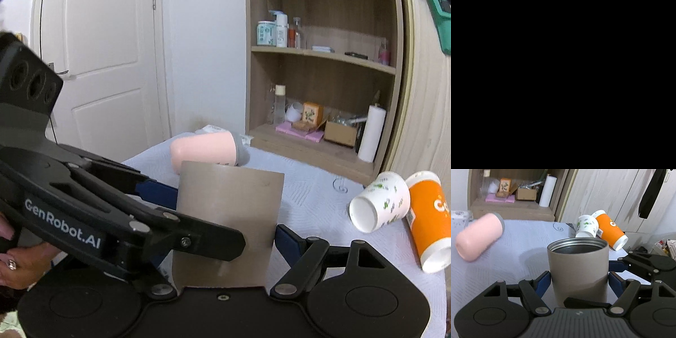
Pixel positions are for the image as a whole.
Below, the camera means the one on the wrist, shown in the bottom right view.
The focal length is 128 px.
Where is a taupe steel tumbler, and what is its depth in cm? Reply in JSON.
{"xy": [578, 267], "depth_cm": 11.3}
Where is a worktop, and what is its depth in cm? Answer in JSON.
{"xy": [491, 274], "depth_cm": 18.2}
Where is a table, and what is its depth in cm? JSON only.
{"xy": [517, 247], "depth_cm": 26.2}
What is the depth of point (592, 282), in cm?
11.9
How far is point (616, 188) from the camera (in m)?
0.678
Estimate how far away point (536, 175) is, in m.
0.742
